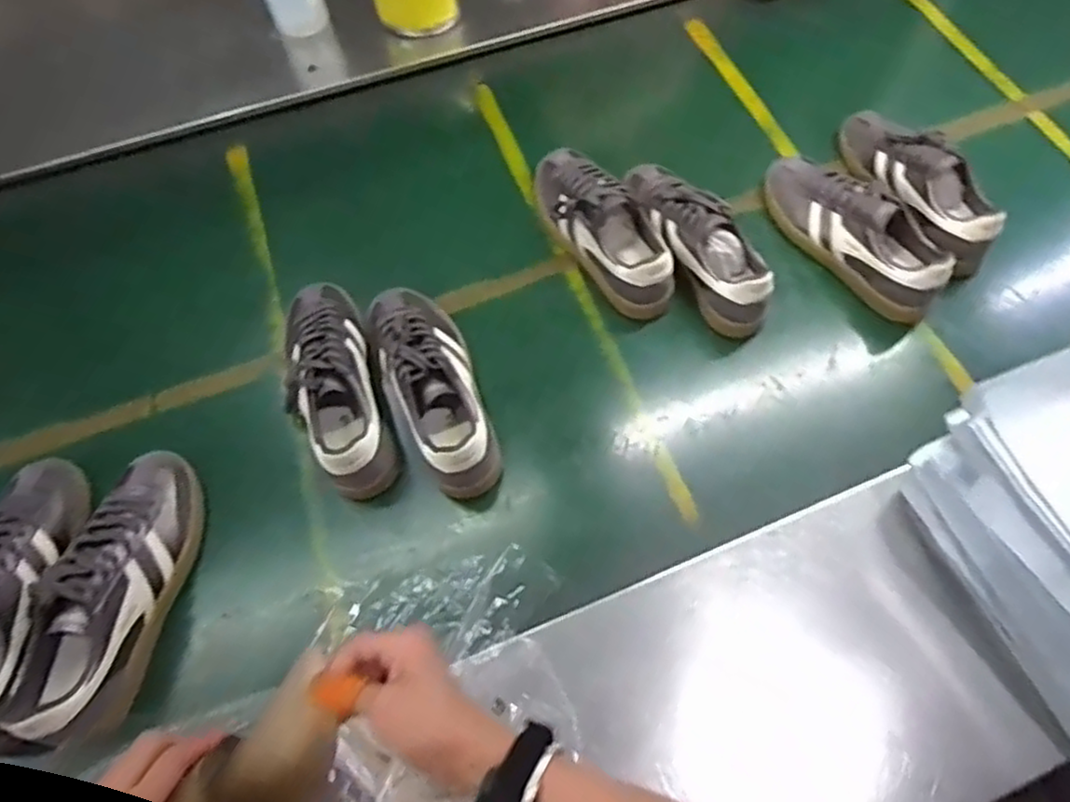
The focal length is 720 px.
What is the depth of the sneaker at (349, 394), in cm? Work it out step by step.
Edge pixels: (302, 288), (363, 502)
Physical span parallel to the image plane ≈ 23.1 cm
Span in the image = √((363 − 302)² + (502 − 288)²) = 223 px
Depth = focal length × physical span ÷ span in the image = 720 × 23.1 ÷ 223 = 74.6 cm
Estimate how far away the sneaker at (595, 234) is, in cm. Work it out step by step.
Edge pixels: (543, 157), (668, 308)
Physical span parallel to the image plane ≈ 22.9 cm
Span in the image = √((668 − 543)² + (308 − 157)²) = 196 px
Depth = focal length × physical span ÷ span in the image = 720 × 22.9 ÷ 196 = 84.1 cm
